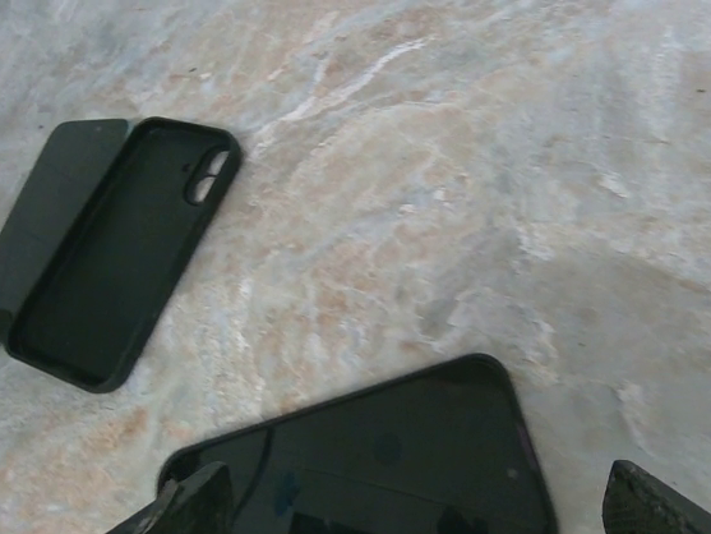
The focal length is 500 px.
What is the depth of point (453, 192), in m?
0.226
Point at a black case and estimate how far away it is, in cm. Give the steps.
Position in the image: (86, 300)
Opposite edges: (32, 364), (162, 119)
Size in pixels = √((162 - 32)² + (364 - 119)²) = 277 px
Real size ≈ 15.2 cm
Depth = focal length · real size / size in pixels = 500 · 15.2 / 277 = 27.4 cm
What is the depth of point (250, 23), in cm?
32.3
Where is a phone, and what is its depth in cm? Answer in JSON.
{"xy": [388, 495], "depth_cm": 17.4}
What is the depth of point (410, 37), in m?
0.273
